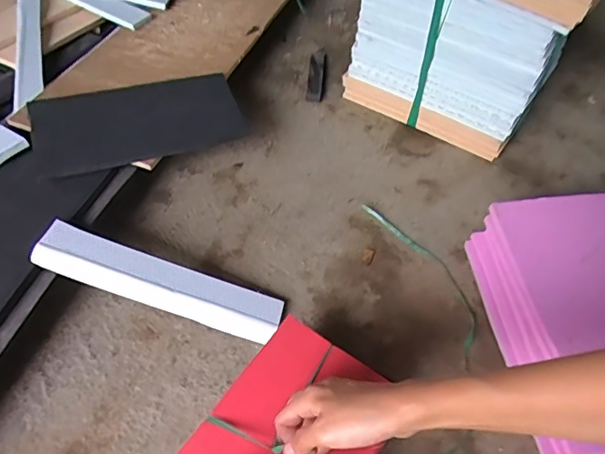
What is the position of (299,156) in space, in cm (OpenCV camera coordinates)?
(-0.4, -11.2, 80.0)

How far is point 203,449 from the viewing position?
456mm

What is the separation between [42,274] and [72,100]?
26.6cm

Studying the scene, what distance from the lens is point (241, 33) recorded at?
0.886m

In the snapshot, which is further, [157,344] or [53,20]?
[53,20]

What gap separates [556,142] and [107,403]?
768 millimetres

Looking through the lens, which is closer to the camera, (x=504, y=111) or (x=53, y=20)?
(x=504, y=111)

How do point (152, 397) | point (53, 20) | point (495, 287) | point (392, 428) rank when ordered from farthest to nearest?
point (53, 20) > point (495, 287) > point (152, 397) > point (392, 428)

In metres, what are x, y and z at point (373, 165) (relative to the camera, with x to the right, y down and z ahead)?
(0.111, -0.097, 0.788)

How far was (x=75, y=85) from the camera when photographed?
78.3 centimetres

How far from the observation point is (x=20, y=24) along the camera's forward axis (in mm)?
829

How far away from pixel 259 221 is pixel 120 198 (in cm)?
19.9

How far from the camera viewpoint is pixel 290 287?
0.648 m

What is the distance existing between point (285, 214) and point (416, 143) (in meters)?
0.268

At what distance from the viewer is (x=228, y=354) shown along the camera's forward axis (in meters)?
0.587

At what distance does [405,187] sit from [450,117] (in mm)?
152

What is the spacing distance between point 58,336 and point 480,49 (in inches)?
26.39

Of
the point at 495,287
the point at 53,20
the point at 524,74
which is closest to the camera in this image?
the point at 495,287

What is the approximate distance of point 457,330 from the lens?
616mm

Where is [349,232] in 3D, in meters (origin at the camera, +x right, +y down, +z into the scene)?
(0.066, 0.008, 0.709)

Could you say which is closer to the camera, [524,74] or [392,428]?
[392,428]

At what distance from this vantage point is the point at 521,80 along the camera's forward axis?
71.0 cm

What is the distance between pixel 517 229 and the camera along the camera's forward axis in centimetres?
63.1
